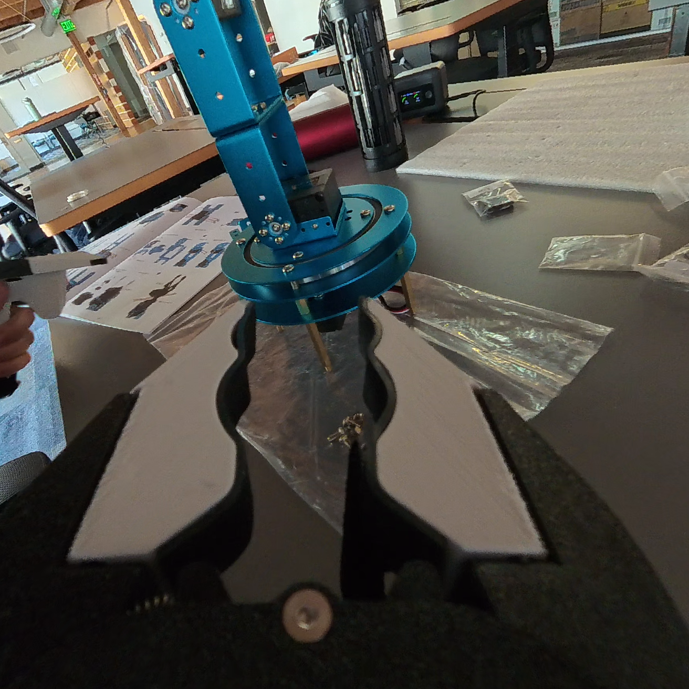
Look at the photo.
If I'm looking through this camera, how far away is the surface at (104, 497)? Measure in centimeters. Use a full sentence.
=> The image puts the surface at (104, 497) at a depth of 6.7 centimetres.
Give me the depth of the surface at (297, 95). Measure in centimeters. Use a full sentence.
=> The image puts the surface at (297, 95) at a depth of 249.8 centimetres.
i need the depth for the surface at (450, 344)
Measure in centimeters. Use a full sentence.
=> The z-distance from the camera to the surface at (450, 344) is 25.9 centimetres.
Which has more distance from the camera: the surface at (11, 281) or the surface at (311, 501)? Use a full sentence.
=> Of the surface at (311, 501) and the surface at (11, 281), the one farther from the camera is the surface at (11, 281).
